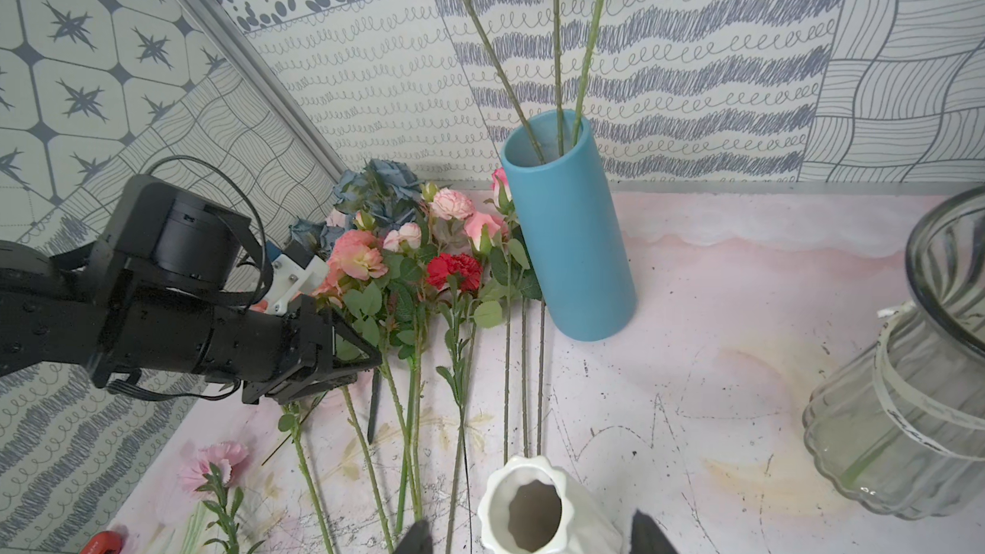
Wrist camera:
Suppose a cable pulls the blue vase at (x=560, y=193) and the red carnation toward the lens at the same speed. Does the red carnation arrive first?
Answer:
no
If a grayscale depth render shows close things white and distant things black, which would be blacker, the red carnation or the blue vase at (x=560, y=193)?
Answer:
the red carnation
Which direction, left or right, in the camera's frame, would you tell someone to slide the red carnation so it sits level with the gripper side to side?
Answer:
right
